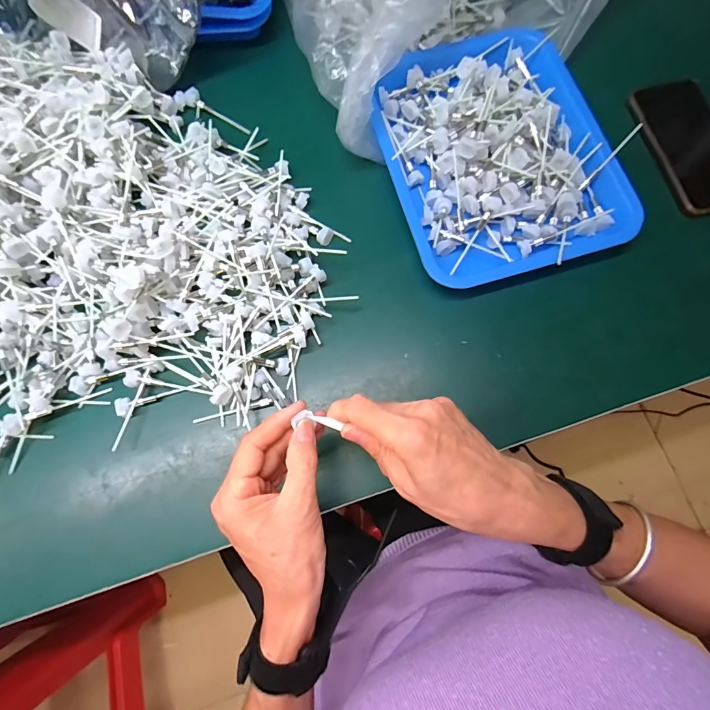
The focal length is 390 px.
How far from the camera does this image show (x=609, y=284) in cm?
40.5

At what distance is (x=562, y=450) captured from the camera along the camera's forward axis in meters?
1.240

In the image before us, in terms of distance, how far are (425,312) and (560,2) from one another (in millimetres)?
391

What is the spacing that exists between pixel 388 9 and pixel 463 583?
515 mm

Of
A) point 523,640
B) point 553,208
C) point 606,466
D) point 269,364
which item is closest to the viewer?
point 523,640

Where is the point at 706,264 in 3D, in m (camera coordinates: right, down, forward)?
(0.361, -0.093, 0.397)

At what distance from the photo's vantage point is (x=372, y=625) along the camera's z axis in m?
0.365

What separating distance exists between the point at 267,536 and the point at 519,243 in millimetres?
353

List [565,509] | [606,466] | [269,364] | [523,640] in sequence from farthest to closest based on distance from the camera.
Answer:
[606,466], [269,364], [565,509], [523,640]

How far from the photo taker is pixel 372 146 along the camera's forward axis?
41.4 centimetres

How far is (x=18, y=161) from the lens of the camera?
1.284 feet

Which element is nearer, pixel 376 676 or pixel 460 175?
pixel 376 676

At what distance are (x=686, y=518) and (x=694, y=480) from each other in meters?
0.117

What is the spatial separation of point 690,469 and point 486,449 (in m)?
1.208

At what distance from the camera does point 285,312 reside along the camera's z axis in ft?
1.238

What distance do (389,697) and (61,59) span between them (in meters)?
0.667

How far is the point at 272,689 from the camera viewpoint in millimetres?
241

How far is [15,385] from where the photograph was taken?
36.5cm

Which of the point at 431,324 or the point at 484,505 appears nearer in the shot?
the point at 484,505

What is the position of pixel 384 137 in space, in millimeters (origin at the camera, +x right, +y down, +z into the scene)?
(32, -232, 412)

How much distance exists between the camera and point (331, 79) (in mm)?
395

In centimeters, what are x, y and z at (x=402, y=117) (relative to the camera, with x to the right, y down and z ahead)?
(5.3, -26.2, 42.7)

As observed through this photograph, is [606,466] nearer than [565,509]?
No
